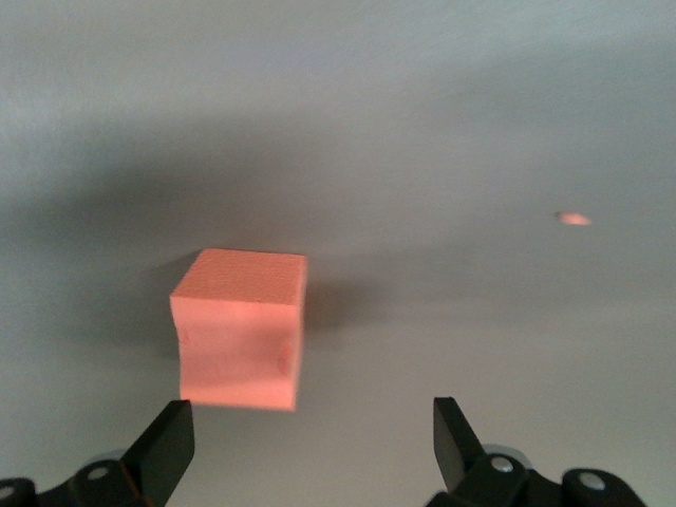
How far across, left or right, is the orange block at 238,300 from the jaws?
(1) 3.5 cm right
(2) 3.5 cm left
2
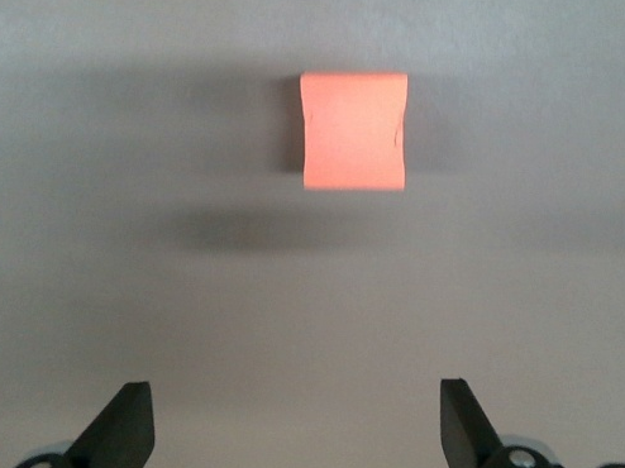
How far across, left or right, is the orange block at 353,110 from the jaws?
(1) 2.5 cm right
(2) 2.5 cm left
1
